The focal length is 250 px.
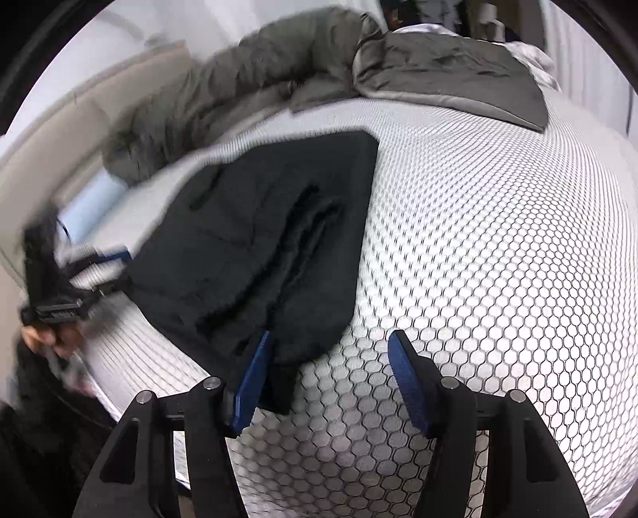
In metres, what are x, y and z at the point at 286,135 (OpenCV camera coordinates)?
(-0.078, -0.267, 0.422)

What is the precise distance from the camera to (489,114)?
0.27 meters

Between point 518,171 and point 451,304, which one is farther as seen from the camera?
point 518,171

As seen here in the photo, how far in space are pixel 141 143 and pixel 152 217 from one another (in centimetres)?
45.1

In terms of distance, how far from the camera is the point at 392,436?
92 mm

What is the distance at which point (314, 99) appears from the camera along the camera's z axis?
48.7 centimetres

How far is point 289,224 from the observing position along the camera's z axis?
176 mm

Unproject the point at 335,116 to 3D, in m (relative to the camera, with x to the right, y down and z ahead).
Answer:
(0.018, -0.313, 0.421)

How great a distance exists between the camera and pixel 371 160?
0.23 meters

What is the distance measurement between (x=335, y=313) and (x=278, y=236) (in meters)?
0.07

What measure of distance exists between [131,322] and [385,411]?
0.24 metres

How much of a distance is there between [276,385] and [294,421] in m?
0.02

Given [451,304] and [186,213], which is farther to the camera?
[186,213]

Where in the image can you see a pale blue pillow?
(92, 203)

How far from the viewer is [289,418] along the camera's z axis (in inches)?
4.33

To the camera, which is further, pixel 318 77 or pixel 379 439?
pixel 318 77

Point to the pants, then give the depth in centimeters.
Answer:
(259, 239), 17.6 centimeters

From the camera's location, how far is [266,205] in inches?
7.66

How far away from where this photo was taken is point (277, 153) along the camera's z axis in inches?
9.96

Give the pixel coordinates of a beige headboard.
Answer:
(52, 131)
